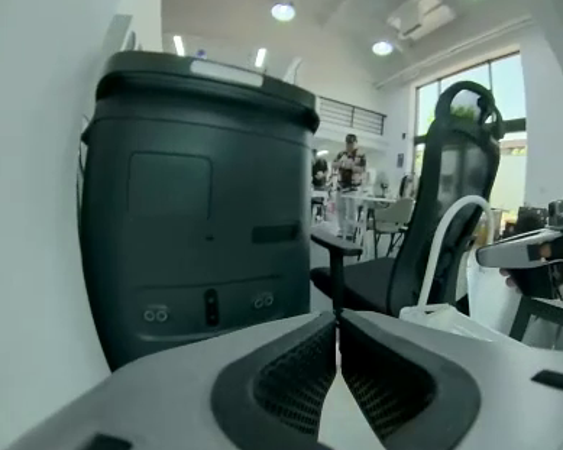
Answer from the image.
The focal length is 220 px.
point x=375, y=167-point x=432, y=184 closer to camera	point x=432, y=184
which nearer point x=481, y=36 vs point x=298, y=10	point x=481, y=36
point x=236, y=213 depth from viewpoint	460 millimeters
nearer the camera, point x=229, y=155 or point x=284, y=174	point x=229, y=155
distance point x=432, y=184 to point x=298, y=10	6668 millimeters
